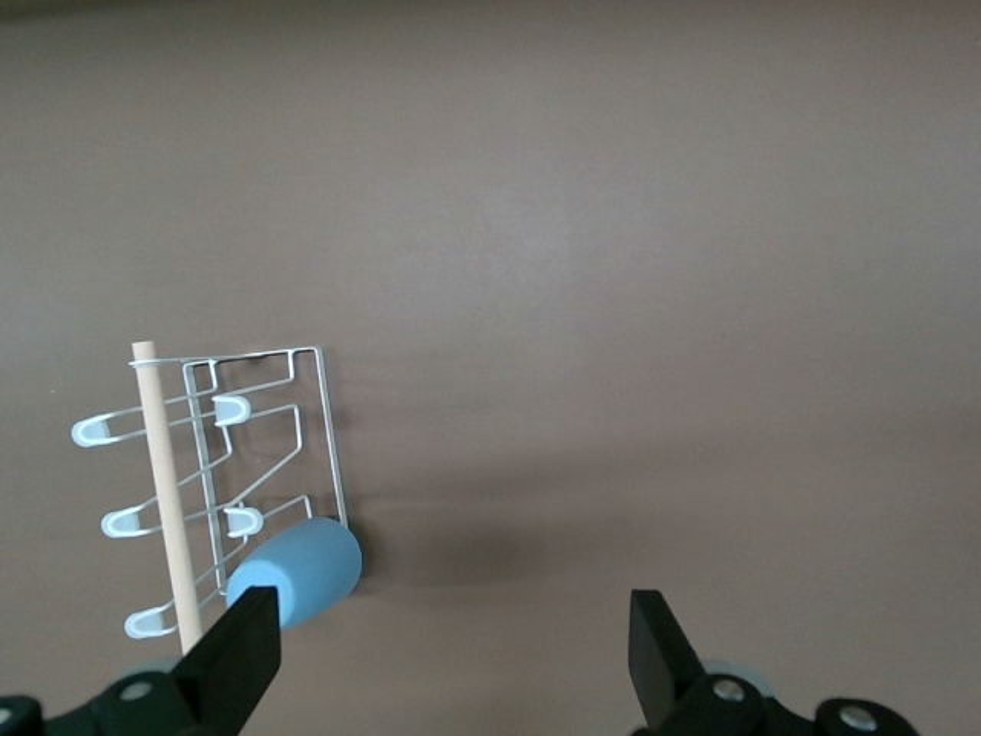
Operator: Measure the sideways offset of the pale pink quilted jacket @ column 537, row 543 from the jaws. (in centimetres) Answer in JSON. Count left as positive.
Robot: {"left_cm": null}
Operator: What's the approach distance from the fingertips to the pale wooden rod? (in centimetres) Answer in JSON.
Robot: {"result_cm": 23.4}
